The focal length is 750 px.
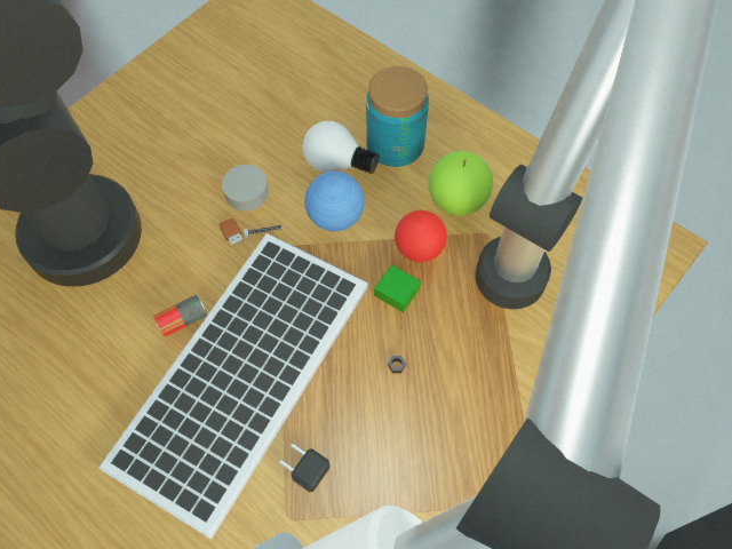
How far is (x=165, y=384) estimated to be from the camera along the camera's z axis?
0.750 m

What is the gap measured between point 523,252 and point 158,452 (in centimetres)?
40.1

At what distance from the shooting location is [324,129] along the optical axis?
0.846 meters

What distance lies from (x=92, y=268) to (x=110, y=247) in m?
0.029

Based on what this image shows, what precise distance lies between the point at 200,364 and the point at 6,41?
13.90 inches

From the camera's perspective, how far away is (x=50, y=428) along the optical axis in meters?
0.745

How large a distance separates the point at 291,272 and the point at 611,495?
544mm

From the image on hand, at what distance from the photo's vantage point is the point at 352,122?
0.926 metres

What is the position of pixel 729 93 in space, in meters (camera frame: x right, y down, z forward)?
(0.993, -0.496, 2.072)

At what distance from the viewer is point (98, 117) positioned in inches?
36.71

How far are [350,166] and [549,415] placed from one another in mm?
580

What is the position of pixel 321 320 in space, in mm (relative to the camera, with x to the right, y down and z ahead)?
(-46, 49, 782)

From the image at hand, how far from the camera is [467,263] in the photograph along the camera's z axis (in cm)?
83.0

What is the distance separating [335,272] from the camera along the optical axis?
81.0 centimetres

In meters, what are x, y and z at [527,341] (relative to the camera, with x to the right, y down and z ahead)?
(0.169, 0.070, 0.788)

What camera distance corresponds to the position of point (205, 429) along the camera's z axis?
0.725m

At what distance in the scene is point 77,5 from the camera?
2.251m
